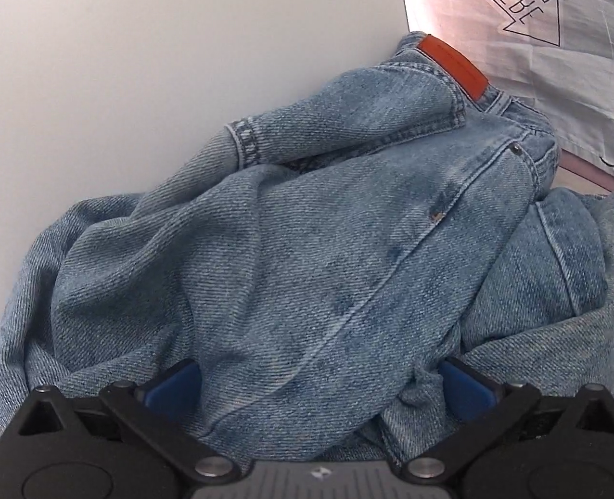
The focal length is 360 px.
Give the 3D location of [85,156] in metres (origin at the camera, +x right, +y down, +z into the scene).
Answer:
(-0.118, -0.052, 0.162)

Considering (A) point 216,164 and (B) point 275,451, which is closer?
(B) point 275,451

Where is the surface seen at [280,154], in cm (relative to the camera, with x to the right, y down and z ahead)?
(-1.2, -4.2, 15.4)

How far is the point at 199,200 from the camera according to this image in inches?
4.96

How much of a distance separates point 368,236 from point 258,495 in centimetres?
11.7

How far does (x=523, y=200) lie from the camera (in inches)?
6.85

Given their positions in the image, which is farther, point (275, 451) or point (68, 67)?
point (68, 67)

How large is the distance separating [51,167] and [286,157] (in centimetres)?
12.5

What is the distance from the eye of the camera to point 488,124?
0.699 feet

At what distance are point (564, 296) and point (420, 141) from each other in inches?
4.49

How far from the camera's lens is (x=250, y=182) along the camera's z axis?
13.8cm

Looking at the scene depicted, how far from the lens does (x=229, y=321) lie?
0.126 metres

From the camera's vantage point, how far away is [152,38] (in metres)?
0.157

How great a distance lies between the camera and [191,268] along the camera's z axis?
0.414ft

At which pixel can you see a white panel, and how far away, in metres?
(128,72), 0.157 metres

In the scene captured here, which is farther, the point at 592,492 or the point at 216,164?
the point at 216,164

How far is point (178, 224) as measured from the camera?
0.398ft

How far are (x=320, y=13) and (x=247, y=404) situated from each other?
23.7 centimetres
